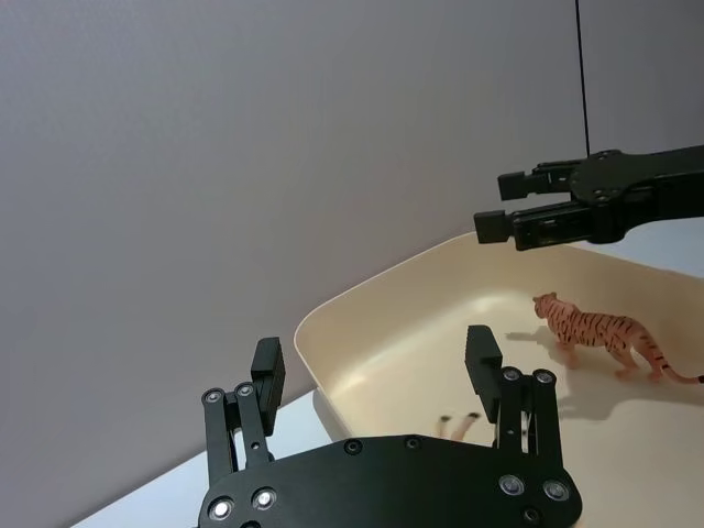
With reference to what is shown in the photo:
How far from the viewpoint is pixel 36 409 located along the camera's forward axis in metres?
0.32

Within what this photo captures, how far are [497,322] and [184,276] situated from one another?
0.30 metres

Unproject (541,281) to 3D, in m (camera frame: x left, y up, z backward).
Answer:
(-0.182, -0.023, -0.419)

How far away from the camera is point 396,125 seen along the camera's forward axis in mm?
402

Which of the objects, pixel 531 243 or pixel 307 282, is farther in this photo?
pixel 307 282

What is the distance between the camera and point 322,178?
1.253 ft

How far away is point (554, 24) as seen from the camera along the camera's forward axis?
1.501 ft

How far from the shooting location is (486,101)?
44.1cm

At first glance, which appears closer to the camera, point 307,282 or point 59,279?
point 59,279

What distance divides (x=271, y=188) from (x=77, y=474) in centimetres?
27.7

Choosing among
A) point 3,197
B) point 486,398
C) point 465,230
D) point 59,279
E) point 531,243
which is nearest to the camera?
point 486,398

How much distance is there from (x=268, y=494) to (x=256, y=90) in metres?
0.30

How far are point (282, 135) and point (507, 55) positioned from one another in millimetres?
254

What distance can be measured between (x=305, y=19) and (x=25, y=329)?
313 mm

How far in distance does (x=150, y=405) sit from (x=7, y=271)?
0.482 feet

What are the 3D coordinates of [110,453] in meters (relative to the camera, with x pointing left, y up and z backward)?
(0.199, -0.161, -0.351)

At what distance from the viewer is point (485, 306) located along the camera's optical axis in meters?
0.46

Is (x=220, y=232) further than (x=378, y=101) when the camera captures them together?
No

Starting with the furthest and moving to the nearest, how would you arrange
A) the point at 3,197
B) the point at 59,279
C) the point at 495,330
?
the point at 495,330 > the point at 59,279 > the point at 3,197

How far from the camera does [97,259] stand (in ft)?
1.04

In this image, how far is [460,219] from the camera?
462 millimetres

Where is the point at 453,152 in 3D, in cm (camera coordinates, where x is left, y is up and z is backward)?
(-10.1, 10.6, -43.8)

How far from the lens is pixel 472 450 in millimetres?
118
